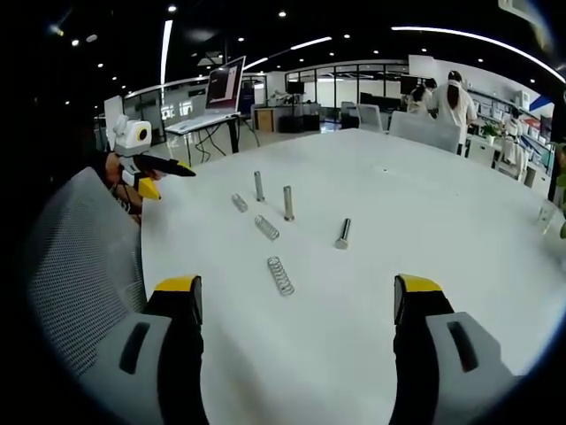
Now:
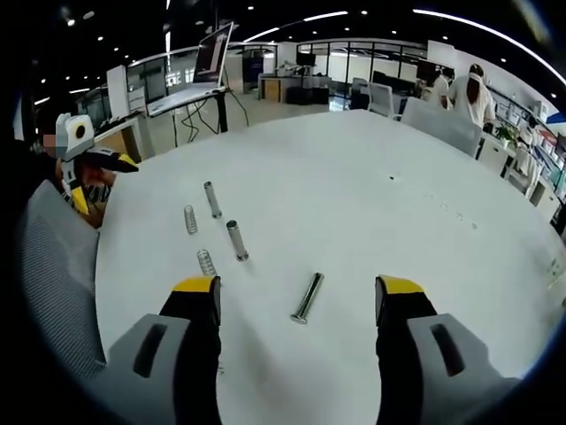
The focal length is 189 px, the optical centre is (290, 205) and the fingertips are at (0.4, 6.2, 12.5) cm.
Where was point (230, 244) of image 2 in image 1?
[278, 214]
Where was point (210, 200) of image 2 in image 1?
[257, 186]
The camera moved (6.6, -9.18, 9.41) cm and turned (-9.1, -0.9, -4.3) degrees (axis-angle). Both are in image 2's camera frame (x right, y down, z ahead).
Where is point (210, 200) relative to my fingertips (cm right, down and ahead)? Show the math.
Same point in image 1: (257, 186)
Lens distortion: too large to triangulate
Depth by eye ≈ 25.4 cm
Right of the camera ≈ -11.4 cm
Down from the camera ≈ -0.7 cm
From the fingertips = (right, down, depth) - fingertips = (-11.4, -0.7, 25.4) - (0.4, 6.2, 12.5) = (-11.8, -6.9, 12.9) cm
Would closing now pinch that exact spot? no
